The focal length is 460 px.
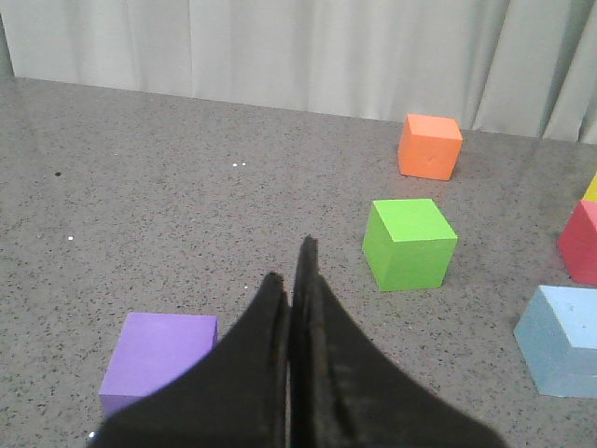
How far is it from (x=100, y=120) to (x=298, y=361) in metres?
0.627

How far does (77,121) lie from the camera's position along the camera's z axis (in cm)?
63.5

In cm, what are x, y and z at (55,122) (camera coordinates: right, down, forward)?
(-33.1, -10.9, 62.7)

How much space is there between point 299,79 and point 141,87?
253 mm

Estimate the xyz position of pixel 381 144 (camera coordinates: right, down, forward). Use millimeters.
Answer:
(118, -85, 656)

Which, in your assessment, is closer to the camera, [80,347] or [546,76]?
[80,347]

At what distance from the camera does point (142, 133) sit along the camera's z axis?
623 mm

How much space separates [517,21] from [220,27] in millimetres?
406

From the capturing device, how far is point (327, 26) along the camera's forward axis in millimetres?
653

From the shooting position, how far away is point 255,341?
0.085m

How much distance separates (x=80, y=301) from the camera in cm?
38.7

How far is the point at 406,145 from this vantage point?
58.4 cm

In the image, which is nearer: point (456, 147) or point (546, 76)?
point (456, 147)

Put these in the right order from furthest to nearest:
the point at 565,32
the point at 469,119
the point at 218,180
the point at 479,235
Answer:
the point at 469,119, the point at 565,32, the point at 218,180, the point at 479,235

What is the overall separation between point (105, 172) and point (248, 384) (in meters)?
0.528

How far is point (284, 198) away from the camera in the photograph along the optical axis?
53.0 centimetres

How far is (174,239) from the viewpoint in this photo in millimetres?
457

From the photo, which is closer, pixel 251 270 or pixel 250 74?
pixel 251 270

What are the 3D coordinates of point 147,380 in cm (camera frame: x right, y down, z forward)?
(-8.9, 10.4, 27.1)

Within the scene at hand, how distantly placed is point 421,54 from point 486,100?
0.122 meters

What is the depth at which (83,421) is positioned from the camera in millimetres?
307

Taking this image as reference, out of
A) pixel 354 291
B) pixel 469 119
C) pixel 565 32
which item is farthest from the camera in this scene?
pixel 469 119

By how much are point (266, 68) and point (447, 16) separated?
0.265 meters
